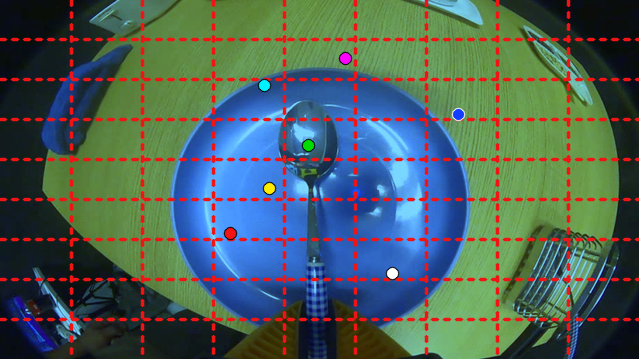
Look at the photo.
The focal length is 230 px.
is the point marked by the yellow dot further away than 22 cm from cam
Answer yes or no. no
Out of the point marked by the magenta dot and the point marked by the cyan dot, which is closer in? It's the point marked by the cyan dot.
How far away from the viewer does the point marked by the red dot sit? 15.8 cm, roughly.
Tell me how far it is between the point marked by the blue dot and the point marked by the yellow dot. 16.5 cm
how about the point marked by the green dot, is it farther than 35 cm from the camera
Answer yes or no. no
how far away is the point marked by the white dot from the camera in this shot It's roughly 14.1 cm from the lens.
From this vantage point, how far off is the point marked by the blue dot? It's about 15.9 cm away.
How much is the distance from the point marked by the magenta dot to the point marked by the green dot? About 10.6 cm.
